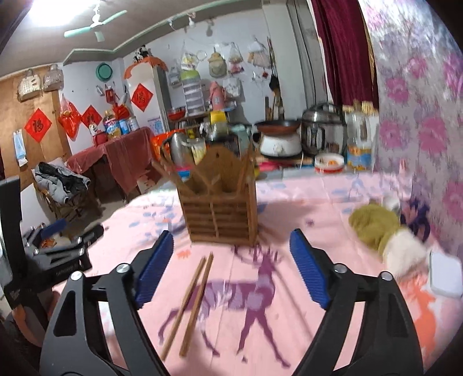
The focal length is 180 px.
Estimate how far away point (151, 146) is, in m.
2.040
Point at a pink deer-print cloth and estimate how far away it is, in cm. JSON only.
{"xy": [259, 319], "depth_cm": 18.6}
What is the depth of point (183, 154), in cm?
107.4
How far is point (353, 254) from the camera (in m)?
0.247
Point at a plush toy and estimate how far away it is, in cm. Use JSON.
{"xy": [378, 227], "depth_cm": 23.0}
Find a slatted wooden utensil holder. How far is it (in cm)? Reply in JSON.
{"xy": [217, 199], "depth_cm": 32.2}
